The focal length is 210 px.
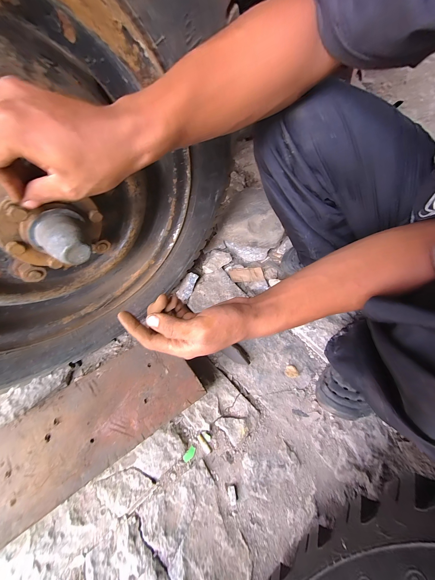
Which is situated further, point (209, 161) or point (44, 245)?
point (209, 161)

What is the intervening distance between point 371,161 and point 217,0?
28.4cm

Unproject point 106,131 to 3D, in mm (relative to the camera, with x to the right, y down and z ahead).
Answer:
(-95, -137, 185)

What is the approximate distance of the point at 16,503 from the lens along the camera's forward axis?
33.4cm

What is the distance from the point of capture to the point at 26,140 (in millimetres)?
163

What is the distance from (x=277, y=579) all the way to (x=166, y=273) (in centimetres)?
52.9

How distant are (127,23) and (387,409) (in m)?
0.42

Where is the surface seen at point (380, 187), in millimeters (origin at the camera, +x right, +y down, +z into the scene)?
(265, -166, 349)

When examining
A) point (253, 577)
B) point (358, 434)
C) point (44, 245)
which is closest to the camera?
point (44, 245)

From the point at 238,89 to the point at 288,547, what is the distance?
0.66m

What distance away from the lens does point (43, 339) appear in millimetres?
373

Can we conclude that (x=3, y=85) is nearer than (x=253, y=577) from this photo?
Yes

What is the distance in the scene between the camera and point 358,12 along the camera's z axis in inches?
7.42

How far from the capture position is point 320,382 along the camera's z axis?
462mm

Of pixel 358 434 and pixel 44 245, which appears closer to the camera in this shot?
pixel 44 245

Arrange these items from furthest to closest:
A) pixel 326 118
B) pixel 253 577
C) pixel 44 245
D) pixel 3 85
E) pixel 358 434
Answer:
pixel 358 434 > pixel 253 577 > pixel 326 118 > pixel 44 245 > pixel 3 85

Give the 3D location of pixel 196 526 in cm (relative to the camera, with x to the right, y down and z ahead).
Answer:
(-3.7, 41.0, 37.1)

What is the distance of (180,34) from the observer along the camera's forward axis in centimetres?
22.9

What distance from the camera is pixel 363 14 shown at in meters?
0.19

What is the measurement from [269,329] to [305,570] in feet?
1.02

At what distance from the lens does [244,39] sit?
0.668 ft

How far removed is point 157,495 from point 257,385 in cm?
27.4

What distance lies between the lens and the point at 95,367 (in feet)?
1.70
